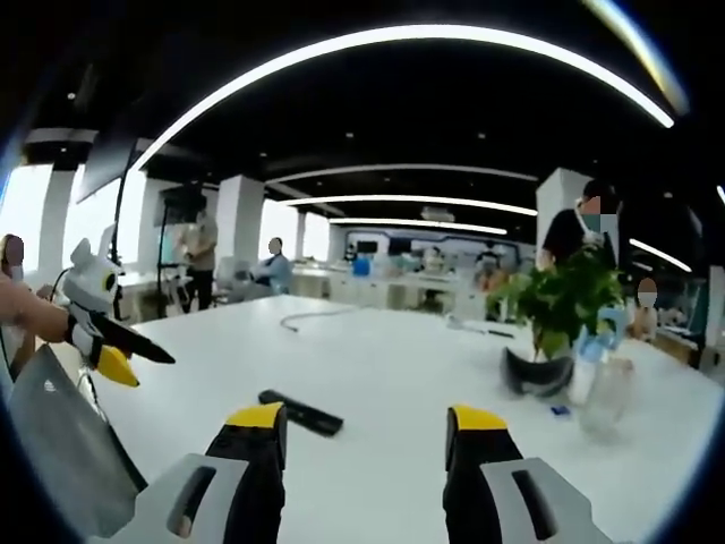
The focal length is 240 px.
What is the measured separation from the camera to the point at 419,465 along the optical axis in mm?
241

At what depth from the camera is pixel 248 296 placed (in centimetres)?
250.0

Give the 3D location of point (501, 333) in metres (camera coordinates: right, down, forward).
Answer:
(0.557, 0.169, 0.853)

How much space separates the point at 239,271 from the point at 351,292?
147.3 centimetres

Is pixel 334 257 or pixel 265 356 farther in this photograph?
pixel 334 257

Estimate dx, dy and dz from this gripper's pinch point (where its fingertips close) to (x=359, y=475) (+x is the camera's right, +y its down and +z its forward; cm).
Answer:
(-1.7, 16.1, 9.5)

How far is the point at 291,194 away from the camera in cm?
438.7

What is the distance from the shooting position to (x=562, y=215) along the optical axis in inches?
38.42

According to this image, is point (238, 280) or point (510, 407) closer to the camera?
point (510, 407)

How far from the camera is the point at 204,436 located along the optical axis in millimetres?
230

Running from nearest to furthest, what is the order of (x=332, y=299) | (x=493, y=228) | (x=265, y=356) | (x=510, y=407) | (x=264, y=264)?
(x=510, y=407), (x=265, y=356), (x=264, y=264), (x=332, y=299), (x=493, y=228)

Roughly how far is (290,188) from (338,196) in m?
0.973

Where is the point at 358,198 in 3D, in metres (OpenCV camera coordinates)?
(-0.110, -1.787, 4.337)

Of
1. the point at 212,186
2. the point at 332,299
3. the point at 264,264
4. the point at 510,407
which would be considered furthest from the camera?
the point at 212,186

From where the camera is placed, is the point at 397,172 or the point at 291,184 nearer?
the point at 397,172

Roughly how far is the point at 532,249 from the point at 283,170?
4683mm

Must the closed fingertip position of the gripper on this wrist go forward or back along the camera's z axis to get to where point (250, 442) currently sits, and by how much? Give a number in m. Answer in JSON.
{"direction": "back", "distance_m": 0.058}

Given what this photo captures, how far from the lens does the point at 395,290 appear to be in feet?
10.324

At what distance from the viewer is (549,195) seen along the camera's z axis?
2.244 meters

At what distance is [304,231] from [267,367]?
4.350 metres

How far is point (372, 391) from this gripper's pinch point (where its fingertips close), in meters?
0.330

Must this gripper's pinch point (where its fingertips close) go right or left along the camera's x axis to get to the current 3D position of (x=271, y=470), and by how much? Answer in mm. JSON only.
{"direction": "left", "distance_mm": 43}

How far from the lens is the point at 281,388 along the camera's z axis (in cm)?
40.5

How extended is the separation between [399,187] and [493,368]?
4083 mm

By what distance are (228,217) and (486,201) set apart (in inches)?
176.70

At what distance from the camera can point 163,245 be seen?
4.386 feet

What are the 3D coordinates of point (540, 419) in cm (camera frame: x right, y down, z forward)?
(31.8, 23.0, 29.8)
